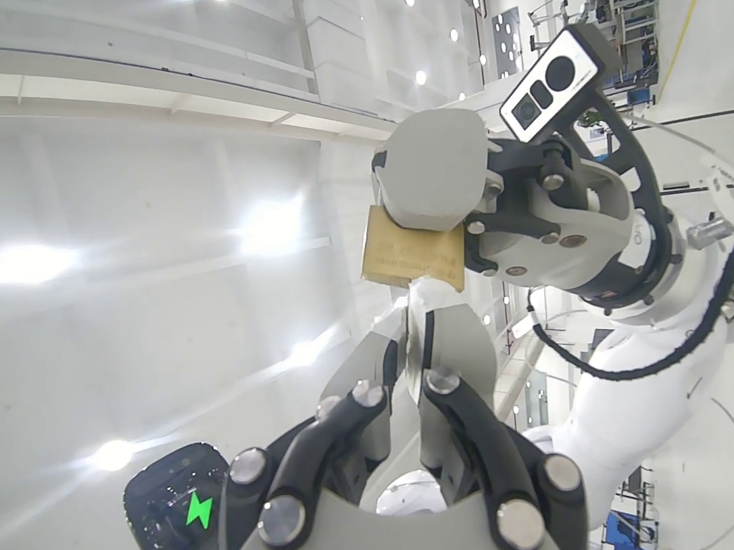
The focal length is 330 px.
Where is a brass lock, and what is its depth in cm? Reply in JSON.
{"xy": [413, 252], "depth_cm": 14.8}
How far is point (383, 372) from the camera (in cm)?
10.4
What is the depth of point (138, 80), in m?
1.765
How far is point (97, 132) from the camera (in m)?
2.191
